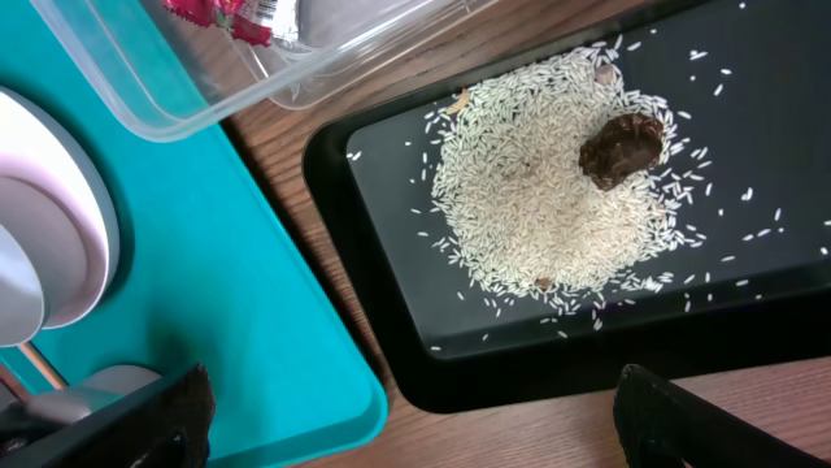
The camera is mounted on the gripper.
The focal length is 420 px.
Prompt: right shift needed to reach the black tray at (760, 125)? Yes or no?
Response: Yes.

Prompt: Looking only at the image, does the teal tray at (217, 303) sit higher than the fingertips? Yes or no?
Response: Yes.

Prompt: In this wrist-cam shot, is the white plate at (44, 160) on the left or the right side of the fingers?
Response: Left.

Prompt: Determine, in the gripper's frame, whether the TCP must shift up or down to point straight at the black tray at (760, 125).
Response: Up.

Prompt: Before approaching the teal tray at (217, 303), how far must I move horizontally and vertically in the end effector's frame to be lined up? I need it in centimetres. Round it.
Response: Left by 14 centimetres, down by 11 centimetres.

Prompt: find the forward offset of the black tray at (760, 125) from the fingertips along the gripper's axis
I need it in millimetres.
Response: 142 millimetres.

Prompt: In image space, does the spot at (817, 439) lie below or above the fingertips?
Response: Below.

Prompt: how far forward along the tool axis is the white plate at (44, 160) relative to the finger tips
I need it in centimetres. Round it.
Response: 20 centimetres.

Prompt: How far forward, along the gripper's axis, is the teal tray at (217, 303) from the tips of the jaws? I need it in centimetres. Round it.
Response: 19 centimetres.

